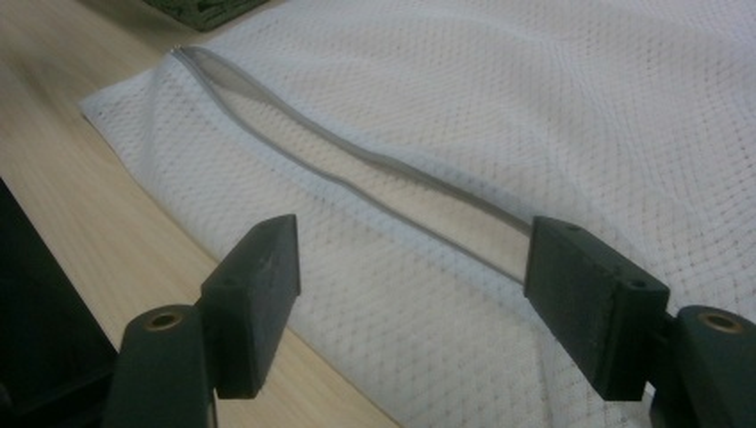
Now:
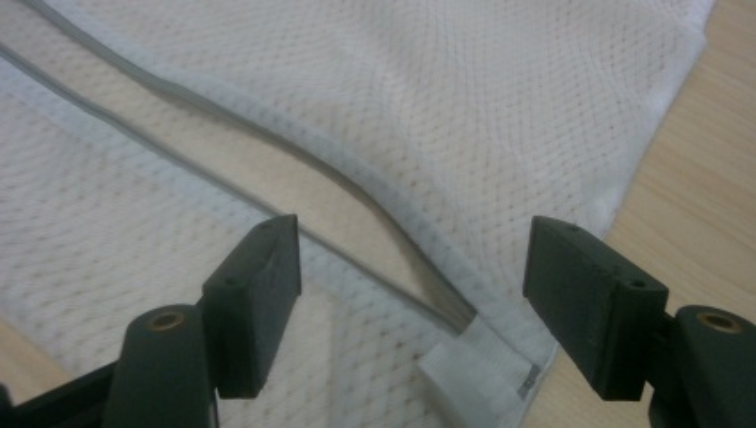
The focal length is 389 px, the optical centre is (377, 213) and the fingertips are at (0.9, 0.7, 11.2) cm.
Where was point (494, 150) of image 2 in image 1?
[664, 202]
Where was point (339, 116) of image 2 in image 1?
[526, 177]
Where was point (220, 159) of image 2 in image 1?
[424, 213]
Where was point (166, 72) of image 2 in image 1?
[376, 147]
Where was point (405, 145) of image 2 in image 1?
[586, 200]
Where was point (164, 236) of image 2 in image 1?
[392, 272]
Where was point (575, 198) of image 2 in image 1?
out of view
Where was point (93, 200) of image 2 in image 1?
[337, 244]
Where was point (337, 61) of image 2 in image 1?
[506, 131]
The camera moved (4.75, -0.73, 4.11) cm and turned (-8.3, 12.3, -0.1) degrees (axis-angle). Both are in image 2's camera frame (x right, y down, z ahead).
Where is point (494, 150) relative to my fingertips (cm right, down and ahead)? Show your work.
In image 1: (664, 202)
Lens distortion: small
With the camera's turn undone = (664, 202) rotated by (8.3, -12.3, 0.1) degrees = (554, 150)
Parallax in x = 554 - 494 = 60 px
Pixels from centre = 554 - 377 = 177 px
Depth = (focal length * move right - pixels from centre * move ahead) / parallax = (389 * 4.75 - 177 * 4.11) / 60 = (1847.75 - 727.47) / 60 = 1120.28 / 60 = 18.7 cm
Right of the camera = (x - centre x) * depth / focal length = (494 - 377) * 18.7 / 389 = 5.6 cm
Down from the camera = (y - centre y) * depth / focal length = (150 - 213) * 18.7 / 389 = -3.0 cm
From the fingertips = (right, down, depth) - fingertips = (5.6, -3.0, 18.7) - (0.9, 0.7, 11.2) = (4.7, -3.7, 7.5) cm
Would closing now pinch that exact spot? no
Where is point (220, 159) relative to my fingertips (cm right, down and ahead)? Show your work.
In image 1: (424, 213)
Lens distortion: small
With the camera's turn undone = (424, 213) rotated by (8.3, -12.3, 0.1) degrees = (340, 156)
Parallax in x = 340 - 220 = 120 px
Pixels from centre = 340 - 377 = -37 px
Depth = (focal length * move right - pixels from centre * move ahead) / parallax = (389 * 4.75 - (-37) * 4.11) / 120 = (1847.75 - (-152.07)) / 120 = 1999.82 / 120 = 16.7 cm
Right of the camera = (x - centre x) * depth / focal length = (220 - 377) * 16.7 / 389 = -6.7 cm
Down from the camera = (y - centre y) * depth / focal length = (159 - 213) * 16.7 / 389 = -2.3 cm
From the fingertips = (right, down, depth) - fingertips = (-6.7, -2.3, 16.7) - (0.9, 0.7, 11.2) = (-7.6, -3.0, 5.5) cm
Would closing now pinch that exact spot? no
